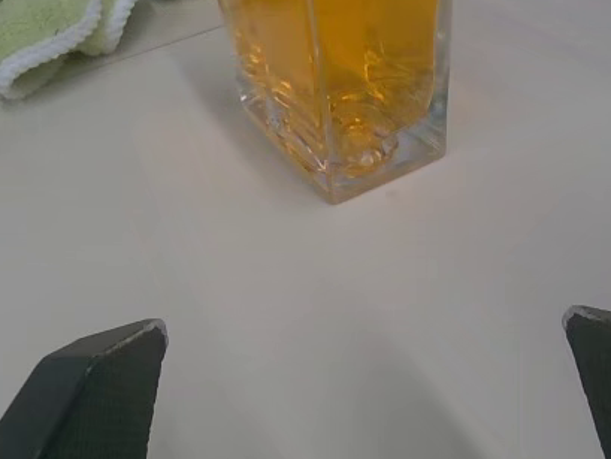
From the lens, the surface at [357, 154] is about 208 millimeters away.
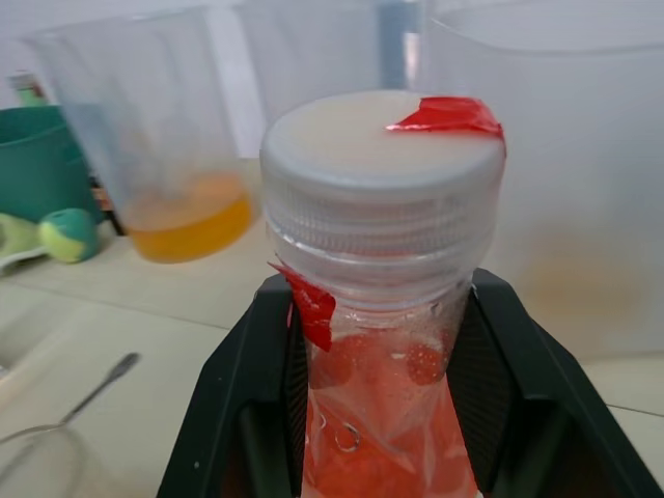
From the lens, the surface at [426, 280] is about 63 millimeters away.
